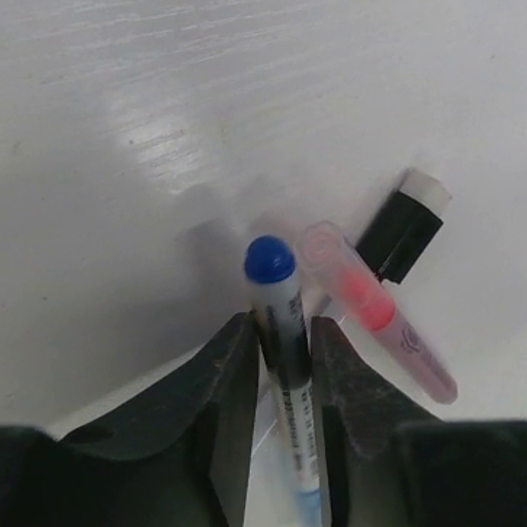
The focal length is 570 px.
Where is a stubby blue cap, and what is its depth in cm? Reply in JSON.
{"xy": [267, 262], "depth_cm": 12.3}
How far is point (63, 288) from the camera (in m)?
0.123
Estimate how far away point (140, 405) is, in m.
0.087
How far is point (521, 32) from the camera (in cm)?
16.4
